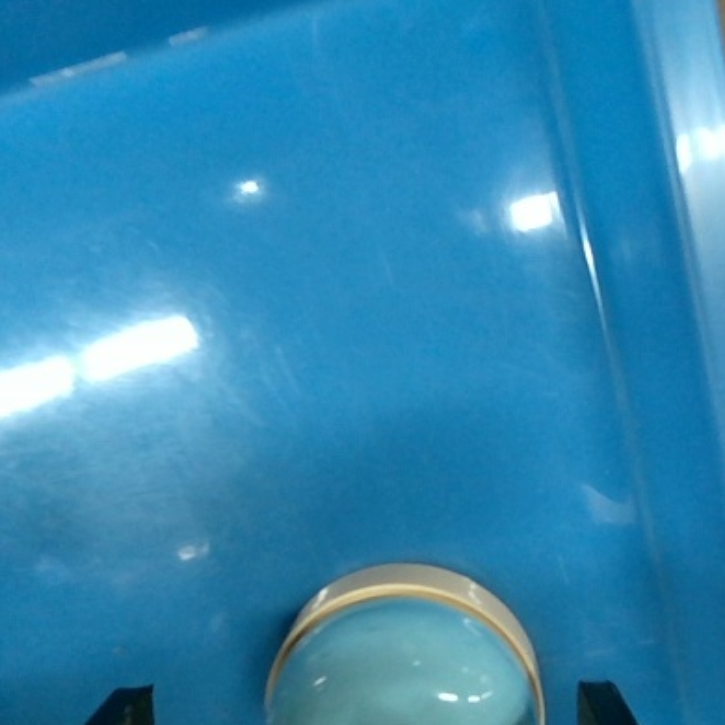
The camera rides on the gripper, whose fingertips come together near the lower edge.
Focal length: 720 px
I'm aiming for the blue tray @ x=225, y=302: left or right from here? left
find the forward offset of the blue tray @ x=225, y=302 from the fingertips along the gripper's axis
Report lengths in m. 0.011
